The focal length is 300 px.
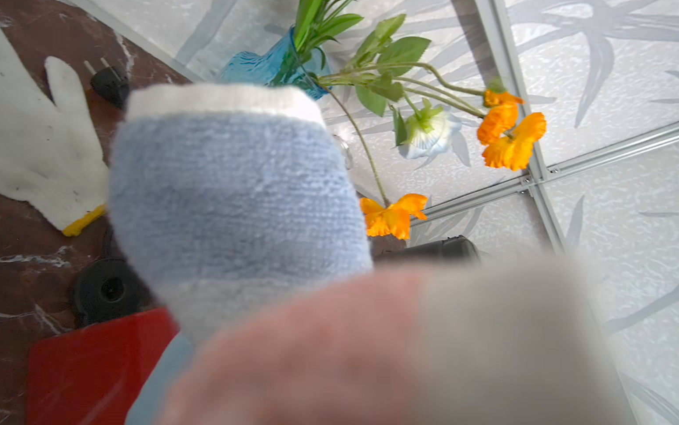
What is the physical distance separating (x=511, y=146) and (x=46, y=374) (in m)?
0.49

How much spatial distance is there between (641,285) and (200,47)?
3.266 ft

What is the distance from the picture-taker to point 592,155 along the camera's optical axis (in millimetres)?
801

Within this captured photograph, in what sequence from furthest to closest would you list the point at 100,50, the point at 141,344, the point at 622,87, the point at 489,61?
the point at 622,87, the point at 489,61, the point at 100,50, the point at 141,344

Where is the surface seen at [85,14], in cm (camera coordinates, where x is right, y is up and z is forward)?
(-31.0, 22.6, 33.5)

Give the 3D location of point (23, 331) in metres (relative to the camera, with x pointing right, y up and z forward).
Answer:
(-0.262, -0.092, 0.226)

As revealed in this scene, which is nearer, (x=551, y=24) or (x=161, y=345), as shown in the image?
(x=161, y=345)

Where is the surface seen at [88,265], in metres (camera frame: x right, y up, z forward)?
(-0.248, -0.049, 0.274)

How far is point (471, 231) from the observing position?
0.95m

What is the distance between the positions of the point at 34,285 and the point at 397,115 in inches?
17.24

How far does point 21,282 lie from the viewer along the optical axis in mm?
232

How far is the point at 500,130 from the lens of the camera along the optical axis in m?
0.27

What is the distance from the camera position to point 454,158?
0.79 metres

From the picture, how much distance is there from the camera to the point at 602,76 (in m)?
0.59

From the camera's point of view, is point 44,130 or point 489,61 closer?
point 44,130

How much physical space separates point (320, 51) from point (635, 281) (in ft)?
2.73

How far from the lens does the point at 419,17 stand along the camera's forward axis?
1.463ft

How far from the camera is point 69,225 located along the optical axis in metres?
0.26

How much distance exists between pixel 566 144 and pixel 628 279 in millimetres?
315

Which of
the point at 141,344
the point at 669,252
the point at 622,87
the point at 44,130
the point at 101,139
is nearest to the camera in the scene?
the point at 141,344

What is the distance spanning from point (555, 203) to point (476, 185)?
7.68 inches

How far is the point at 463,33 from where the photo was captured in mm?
477
